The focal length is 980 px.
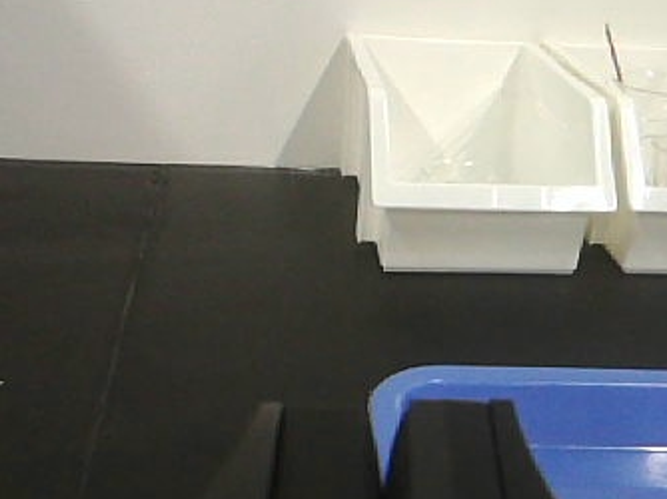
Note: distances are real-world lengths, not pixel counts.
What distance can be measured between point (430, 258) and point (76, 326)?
0.725 feet

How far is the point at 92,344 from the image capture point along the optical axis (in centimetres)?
53.9

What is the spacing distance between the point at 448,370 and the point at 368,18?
0.403 m

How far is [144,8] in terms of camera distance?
2.474 feet

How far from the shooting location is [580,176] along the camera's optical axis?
626 millimetres

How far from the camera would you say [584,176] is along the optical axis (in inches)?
24.38

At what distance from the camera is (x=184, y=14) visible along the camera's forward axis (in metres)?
0.759

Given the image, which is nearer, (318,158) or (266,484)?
(266,484)

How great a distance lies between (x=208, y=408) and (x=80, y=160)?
0.369m

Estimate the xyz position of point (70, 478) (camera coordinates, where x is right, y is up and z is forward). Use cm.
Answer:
(-11.2, -9.8, 43.5)

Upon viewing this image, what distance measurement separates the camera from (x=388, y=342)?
1.810ft

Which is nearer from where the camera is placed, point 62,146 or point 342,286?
point 342,286

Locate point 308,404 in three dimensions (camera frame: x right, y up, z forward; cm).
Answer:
(-1.2, -7.7, 49.4)

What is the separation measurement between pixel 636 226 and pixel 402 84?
0.807 ft

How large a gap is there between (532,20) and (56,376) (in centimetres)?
48.2

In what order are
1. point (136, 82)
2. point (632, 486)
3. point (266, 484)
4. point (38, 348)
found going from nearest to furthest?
point (266, 484)
point (632, 486)
point (38, 348)
point (136, 82)

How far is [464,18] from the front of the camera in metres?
0.785

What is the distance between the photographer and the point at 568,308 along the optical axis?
59.5cm

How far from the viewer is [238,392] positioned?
502 mm

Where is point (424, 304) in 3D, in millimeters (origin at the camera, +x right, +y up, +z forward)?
(55, -34, 594)

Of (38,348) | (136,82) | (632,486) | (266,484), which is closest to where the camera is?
(266,484)

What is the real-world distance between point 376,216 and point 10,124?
0.324m

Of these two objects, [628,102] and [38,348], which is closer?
[38,348]
